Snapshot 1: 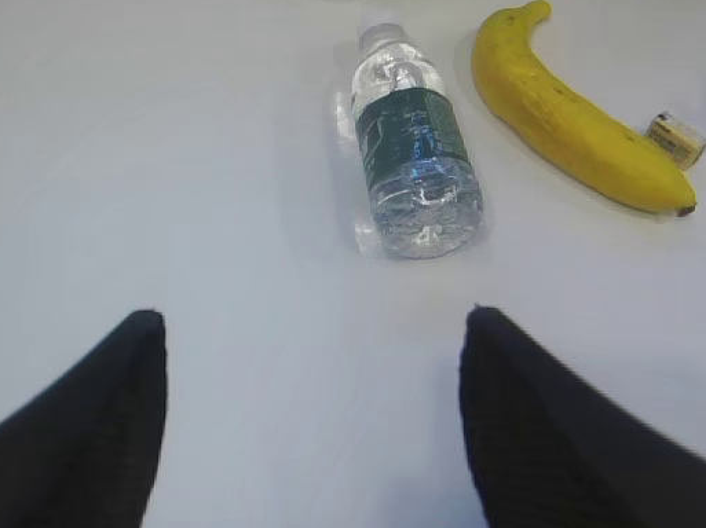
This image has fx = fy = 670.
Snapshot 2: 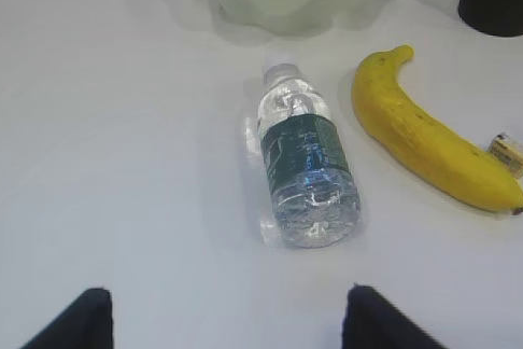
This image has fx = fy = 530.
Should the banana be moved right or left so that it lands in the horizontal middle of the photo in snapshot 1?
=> left
